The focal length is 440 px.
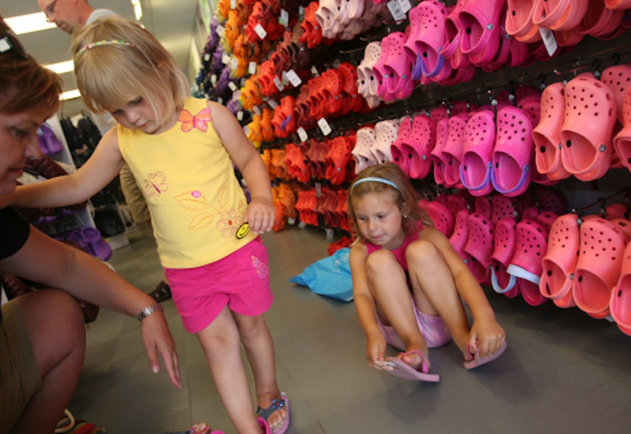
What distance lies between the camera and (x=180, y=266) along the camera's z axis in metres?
1.33

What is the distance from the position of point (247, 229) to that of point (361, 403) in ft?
2.26

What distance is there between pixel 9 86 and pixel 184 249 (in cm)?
64

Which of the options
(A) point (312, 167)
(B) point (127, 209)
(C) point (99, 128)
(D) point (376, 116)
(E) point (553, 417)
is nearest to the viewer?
(E) point (553, 417)

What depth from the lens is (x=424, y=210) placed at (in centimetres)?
193

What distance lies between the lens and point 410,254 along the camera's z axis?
152cm

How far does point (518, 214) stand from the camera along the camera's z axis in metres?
1.79

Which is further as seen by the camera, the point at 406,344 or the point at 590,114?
the point at 406,344

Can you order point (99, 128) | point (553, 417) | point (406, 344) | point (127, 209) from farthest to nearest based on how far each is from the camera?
1. point (127, 209)
2. point (99, 128)
3. point (406, 344)
4. point (553, 417)

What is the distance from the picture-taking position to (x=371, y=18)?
233cm

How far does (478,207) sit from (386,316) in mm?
714

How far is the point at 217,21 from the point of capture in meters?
5.53

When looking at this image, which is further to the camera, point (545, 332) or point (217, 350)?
point (545, 332)

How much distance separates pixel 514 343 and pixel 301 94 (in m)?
2.32

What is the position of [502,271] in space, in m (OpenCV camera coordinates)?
(0.77, 0.23, 1.82)

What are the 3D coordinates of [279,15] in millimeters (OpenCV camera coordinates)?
(-283, -1587, 3437)

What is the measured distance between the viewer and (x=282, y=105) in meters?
3.64

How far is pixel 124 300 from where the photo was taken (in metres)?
1.27

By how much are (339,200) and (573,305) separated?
1.74 m

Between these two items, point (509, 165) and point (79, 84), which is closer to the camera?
point (79, 84)

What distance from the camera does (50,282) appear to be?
126 centimetres

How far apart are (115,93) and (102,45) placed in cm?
15

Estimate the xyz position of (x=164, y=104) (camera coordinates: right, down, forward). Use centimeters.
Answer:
(-43, -32, 124)
